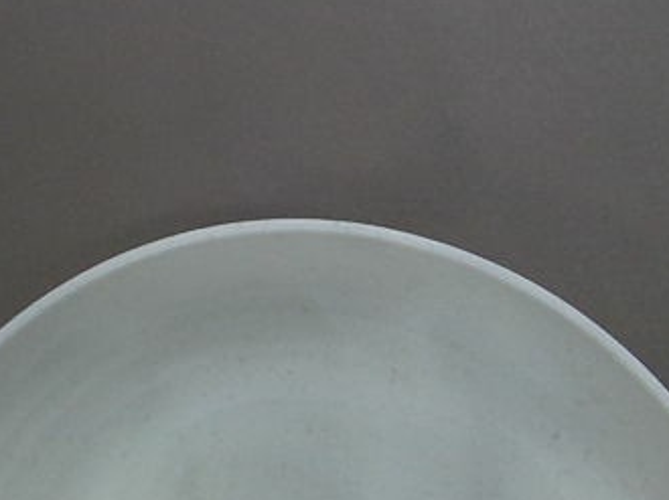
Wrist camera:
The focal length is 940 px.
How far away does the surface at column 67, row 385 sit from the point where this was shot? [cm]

22 cm

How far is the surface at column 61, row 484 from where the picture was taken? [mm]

220 mm

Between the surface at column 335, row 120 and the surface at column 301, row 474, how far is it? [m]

0.09 m

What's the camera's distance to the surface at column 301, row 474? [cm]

22 cm

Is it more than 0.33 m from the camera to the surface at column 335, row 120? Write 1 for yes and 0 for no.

0

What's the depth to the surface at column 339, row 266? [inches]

9 in

